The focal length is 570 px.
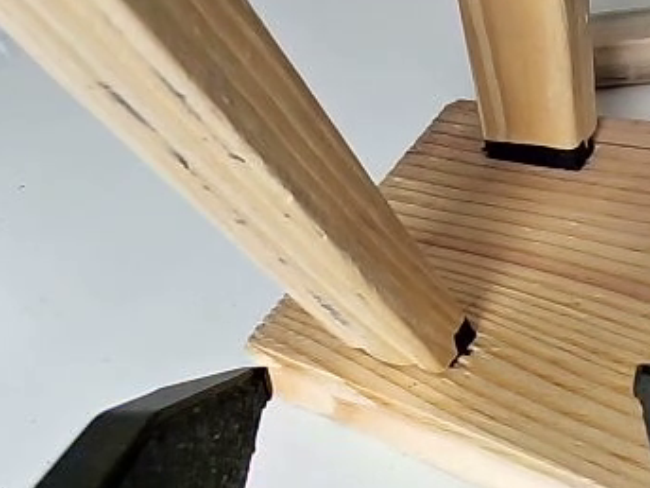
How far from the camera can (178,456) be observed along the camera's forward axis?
7.3 centimetres

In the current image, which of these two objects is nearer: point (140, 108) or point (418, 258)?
point (140, 108)

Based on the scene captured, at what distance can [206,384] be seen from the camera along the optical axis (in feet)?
0.289

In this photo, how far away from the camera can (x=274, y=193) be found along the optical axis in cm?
11.3

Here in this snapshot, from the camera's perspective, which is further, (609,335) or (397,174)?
(397,174)

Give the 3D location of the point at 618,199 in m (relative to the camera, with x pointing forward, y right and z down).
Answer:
(0.179, 0.095, -0.016)

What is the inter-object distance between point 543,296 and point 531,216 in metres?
0.036

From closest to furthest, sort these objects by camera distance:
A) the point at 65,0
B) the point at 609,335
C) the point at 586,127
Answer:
the point at 65,0 < the point at 609,335 < the point at 586,127

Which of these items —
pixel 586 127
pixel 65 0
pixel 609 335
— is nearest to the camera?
pixel 65 0

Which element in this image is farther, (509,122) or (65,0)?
(509,122)

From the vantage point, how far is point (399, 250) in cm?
14.3

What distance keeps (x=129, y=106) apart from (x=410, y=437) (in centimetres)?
10.8

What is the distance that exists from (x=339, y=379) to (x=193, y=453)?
0.092 meters

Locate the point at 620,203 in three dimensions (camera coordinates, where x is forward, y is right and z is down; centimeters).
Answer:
(17.7, 9.5, -1.4)

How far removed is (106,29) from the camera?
95 mm

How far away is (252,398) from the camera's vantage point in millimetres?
95

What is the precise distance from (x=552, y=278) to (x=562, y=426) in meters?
0.050

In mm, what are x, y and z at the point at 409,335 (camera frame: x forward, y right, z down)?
(148, 22, 24)

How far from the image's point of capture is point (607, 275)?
15.8cm

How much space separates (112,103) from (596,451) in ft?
0.395

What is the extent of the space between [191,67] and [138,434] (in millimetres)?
57

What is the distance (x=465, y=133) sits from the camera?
233 millimetres

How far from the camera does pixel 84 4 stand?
0.093 metres
